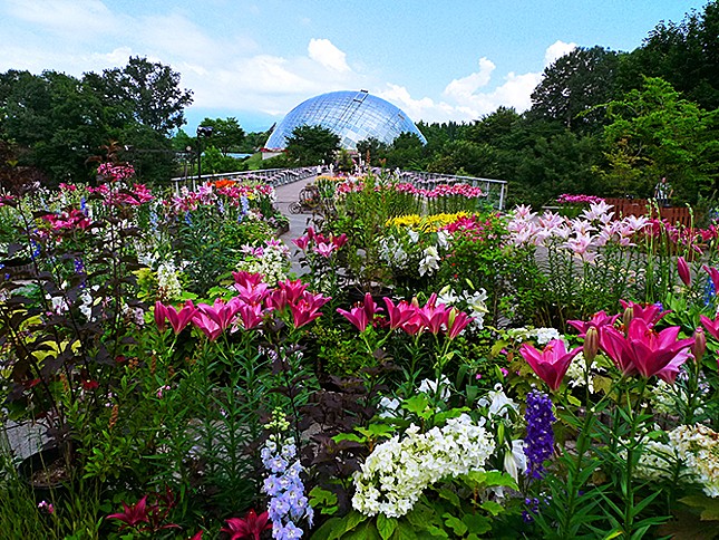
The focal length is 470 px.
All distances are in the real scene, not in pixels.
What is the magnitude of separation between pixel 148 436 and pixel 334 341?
4.29ft

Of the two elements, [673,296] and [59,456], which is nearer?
[59,456]

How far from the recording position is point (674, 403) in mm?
1563

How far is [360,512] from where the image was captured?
124 centimetres

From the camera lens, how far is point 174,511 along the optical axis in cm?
150

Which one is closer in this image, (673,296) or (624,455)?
(624,455)

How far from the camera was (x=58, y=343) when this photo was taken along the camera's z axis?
182 cm

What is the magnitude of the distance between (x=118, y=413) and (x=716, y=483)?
71.2 inches

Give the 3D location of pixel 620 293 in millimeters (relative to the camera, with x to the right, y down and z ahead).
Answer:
(1709, 157, 3111)

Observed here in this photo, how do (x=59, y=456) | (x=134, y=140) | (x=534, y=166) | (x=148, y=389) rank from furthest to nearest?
(x=134, y=140), (x=534, y=166), (x=59, y=456), (x=148, y=389)

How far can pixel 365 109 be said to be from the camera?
189ft

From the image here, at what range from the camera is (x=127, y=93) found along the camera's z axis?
4306cm

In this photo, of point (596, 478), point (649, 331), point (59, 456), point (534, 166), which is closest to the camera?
point (649, 331)

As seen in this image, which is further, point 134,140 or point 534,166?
point 134,140

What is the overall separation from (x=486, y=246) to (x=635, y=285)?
120 cm

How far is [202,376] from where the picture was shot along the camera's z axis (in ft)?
5.38

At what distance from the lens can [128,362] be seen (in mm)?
1951

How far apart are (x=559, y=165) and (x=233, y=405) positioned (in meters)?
19.8

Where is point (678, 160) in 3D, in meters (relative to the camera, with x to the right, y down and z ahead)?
(8.30, -2.86, 12.37)

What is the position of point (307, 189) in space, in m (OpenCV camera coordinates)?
(-1.48, -2.29, 13.44)

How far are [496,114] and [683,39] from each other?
12.8 meters

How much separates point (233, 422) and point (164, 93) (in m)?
48.8

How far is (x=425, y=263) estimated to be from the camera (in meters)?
2.95
